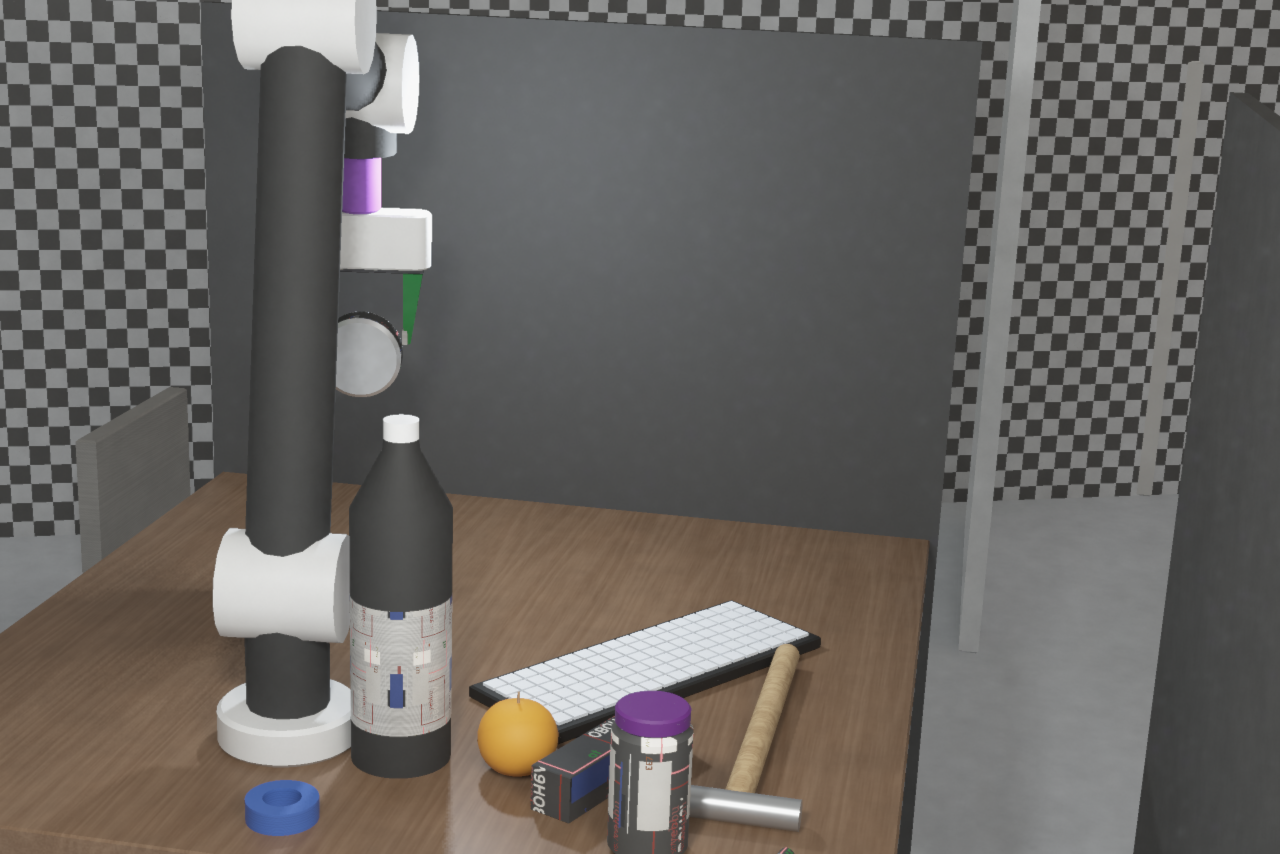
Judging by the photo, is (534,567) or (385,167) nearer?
(534,567)

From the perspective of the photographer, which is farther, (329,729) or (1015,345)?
(1015,345)

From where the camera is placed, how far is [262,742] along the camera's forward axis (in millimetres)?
1574

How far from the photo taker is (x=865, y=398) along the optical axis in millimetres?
2184

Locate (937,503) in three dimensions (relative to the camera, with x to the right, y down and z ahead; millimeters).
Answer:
(361, 93, 2203)

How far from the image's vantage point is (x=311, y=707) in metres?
1.604

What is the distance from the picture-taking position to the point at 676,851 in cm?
144.7

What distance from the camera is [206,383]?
12.543 feet

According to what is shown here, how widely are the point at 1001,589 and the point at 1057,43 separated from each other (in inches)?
48.33

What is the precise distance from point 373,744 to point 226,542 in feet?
0.709

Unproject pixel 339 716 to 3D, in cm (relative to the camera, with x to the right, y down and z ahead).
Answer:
(-26.6, 25.6, 160.6)

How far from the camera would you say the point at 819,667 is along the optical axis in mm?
1835

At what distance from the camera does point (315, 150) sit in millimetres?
1542

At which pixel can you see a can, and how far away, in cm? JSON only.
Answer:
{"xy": [366, 354], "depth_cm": 186.6}

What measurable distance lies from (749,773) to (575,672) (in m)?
0.267

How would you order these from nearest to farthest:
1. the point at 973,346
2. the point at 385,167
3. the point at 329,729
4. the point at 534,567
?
the point at 329,729 < the point at 534,567 < the point at 385,167 < the point at 973,346

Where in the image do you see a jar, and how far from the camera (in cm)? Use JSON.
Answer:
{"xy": [650, 774], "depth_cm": 141.8}

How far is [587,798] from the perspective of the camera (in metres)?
1.523

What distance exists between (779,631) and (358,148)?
0.649 metres
